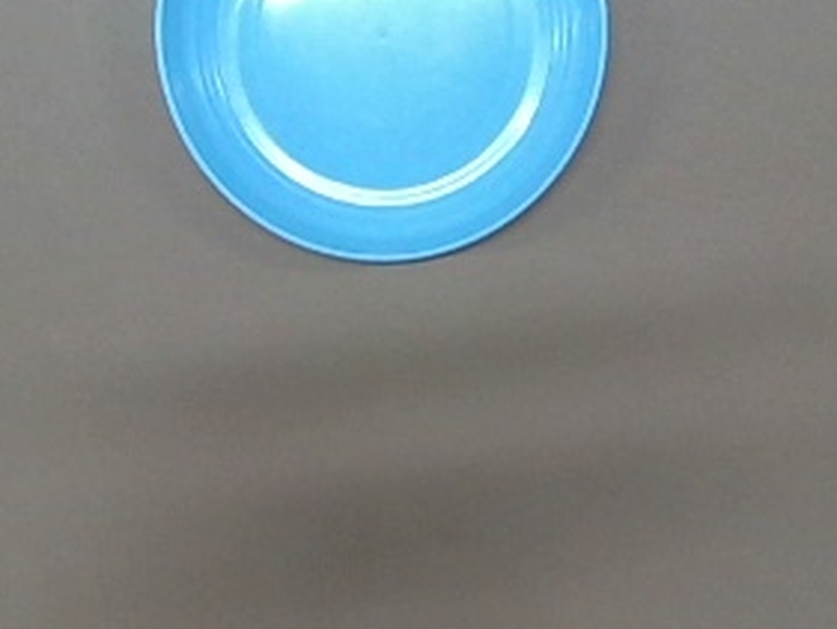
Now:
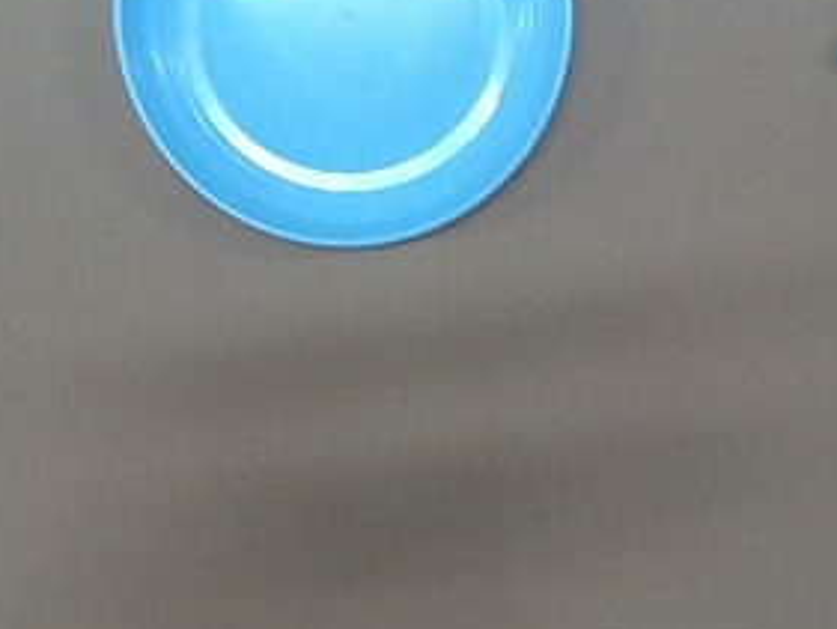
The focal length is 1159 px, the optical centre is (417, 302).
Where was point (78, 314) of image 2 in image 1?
[116, 327]
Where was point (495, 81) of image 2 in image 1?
[530, 98]
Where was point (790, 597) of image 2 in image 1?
[819, 608]
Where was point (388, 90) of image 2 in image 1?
[424, 107]
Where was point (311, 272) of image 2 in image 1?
[346, 286]
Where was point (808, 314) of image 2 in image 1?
out of view
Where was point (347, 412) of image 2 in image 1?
[380, 424]
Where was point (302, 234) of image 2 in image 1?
[338, 247]
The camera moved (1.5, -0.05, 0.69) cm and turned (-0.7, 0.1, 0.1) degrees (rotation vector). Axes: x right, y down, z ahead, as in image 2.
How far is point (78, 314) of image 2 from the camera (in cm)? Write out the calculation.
Same point in image 1: (116, 327)
Lens distortion: small
Corrected for the turn = (116, 327) rotated by (0.7, -0.1, -0.1) degrees = (114, 313)
Parallax in x = 114 - 78 = 36 px
Pixels from centre = 114 - 417 = -303 px
Depth = (focal length * move right - pixels from centre * move ahead) / parallax = (1159 * 1.5 - (-303) * 0.69) / 36 = (1738.5 - (-209.07)) / 36 = 1947.57 / 36 = 54.1 cm
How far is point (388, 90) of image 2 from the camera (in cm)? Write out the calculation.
Same point in image 1: (424, 107)
Lens distortion: small
Corrected for the turn = (424, 107) rotated by (0.7, -0.1, -0.1) degrees = (422, 92)
Parallax in x = 422 - 388 = 34 px
Pixels from centre = 422 - 417 = 5 px
Depth = (focal length * move right - pixels from centre * move ahead) / parallax = (1159 * 1.5 - 5 * 0.69) / 34 = (1738.5 - 3.45) / 34 = 1735.05 / 34 = 51.0 cm
